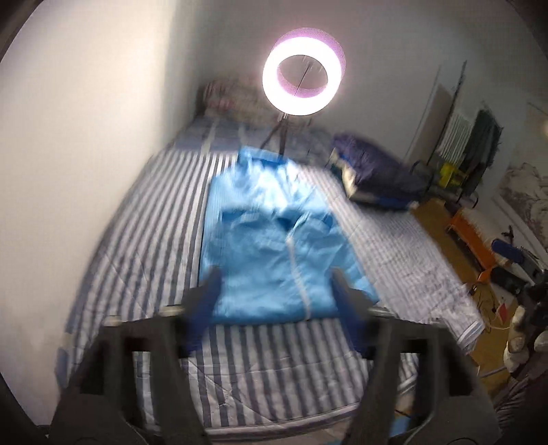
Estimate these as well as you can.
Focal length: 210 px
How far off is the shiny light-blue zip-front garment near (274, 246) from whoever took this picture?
approx. 42.1 cm
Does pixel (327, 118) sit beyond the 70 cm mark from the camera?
yes
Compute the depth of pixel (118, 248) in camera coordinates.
approx. 33.0 cm
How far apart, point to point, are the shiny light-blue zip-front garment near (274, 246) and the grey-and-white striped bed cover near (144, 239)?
approx. 26.2 cm
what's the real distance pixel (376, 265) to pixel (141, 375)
approx. 52.1 cm
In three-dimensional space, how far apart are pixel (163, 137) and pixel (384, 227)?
approx. 84.7 cm
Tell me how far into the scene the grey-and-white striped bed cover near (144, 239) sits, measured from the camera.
approx. 36.4 cm
